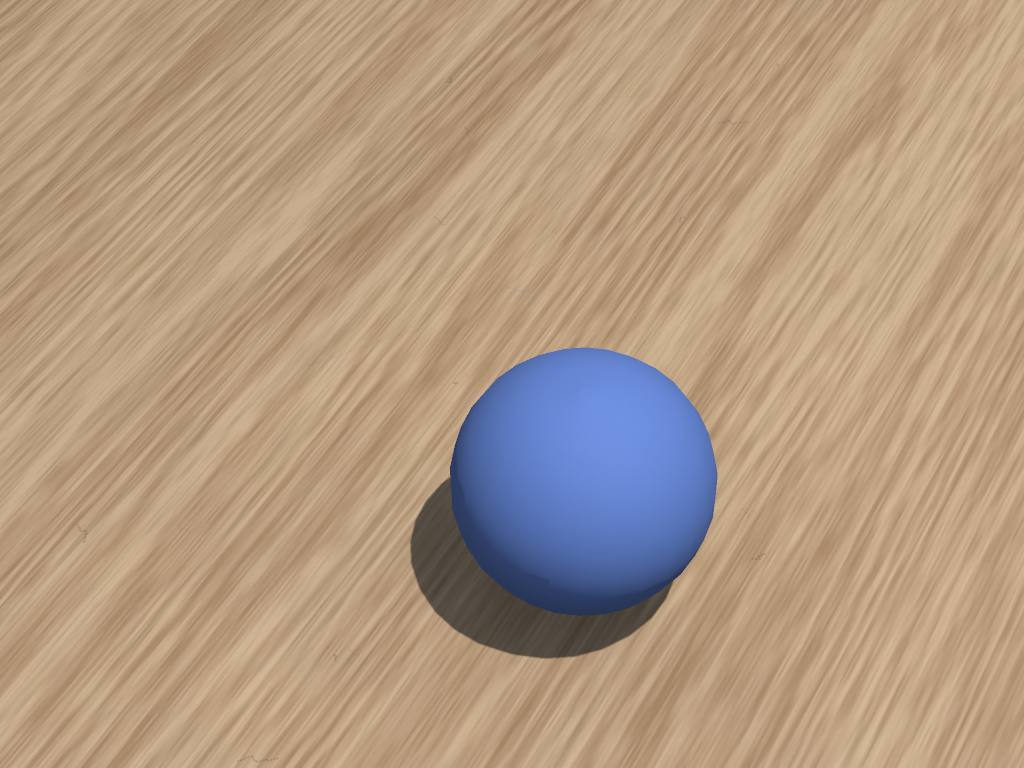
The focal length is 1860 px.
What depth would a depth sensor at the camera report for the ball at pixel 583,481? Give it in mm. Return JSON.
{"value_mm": 306}

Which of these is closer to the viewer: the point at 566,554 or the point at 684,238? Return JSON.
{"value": "point at 566,554"}

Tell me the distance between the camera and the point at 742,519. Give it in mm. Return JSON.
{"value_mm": 353}

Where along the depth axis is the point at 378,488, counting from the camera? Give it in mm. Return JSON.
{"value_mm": 358}

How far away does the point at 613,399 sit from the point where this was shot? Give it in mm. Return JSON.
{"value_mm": 311}

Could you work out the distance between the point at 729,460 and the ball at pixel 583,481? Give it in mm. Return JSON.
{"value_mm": 64}

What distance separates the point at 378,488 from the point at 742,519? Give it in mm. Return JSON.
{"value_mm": 70}

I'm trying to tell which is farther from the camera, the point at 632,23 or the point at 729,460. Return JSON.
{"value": "point at 632,23"}

